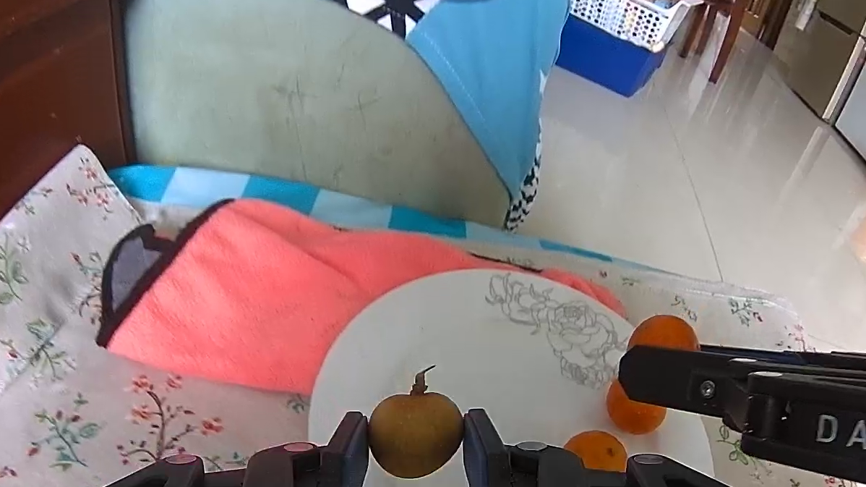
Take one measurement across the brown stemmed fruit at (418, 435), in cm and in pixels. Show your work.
True size ≈ 2.4 cm
Endpoints: (392, 395), (440, 469)
Size in pixels = √((440 − 392)² + (469 − 395)²) = 88 px
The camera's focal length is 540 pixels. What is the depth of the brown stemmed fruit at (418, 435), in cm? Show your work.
Distance from the camera = focal length × true size / size in pixels = 540 × 2.4 / 88 = 14.7 cm
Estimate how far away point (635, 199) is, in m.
1.13
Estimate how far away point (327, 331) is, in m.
0.26
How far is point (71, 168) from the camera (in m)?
0.30
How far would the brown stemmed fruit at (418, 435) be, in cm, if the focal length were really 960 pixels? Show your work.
Distance from the camera = focal length × true size / size in pixels = 960 × 2.4 / 88 = 26.2 cm
